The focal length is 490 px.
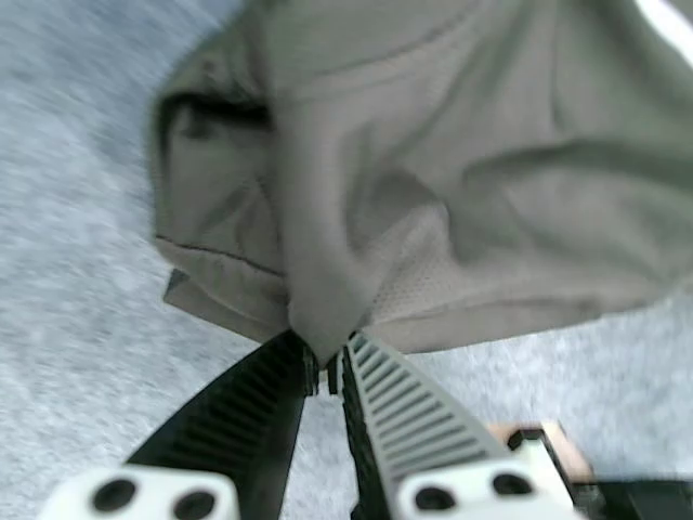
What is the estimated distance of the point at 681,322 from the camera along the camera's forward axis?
0.721 ft

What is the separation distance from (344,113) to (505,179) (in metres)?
0.06

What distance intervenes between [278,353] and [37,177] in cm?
11.3

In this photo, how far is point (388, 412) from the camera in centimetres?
9.4

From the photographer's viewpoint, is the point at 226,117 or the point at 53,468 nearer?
the point at 226,117

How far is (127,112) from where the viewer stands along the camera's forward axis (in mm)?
156

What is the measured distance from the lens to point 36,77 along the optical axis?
0.15 m

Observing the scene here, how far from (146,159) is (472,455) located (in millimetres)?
137

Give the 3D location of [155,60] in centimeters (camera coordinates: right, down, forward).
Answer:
(-5.7, -6.1, 14.8)

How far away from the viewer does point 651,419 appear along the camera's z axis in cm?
25.7

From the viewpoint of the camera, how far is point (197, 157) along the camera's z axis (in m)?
0.16

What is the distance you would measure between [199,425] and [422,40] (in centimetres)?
11.7

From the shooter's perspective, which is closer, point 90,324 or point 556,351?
point 90,324

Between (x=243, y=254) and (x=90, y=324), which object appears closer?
(x=243, y=254)

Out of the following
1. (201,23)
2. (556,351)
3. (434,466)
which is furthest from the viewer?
(556,351)

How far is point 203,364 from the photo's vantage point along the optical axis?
21.8 cm

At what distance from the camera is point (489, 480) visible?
0.07 m

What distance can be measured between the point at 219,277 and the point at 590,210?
0.436 feet

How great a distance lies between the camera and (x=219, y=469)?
8.1cm

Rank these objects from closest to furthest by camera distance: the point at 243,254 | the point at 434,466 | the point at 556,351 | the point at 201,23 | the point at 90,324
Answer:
the point at 434,466 < the point at 201,23 < the point at 243,254 < the point at 90,324 < the point at 556,351

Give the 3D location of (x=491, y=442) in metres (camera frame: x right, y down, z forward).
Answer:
(0.025, 0.031, 0.083)

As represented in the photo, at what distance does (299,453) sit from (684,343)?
19.2cm

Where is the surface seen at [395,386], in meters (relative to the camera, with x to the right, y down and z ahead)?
(0.010, 0.026, 0.102)
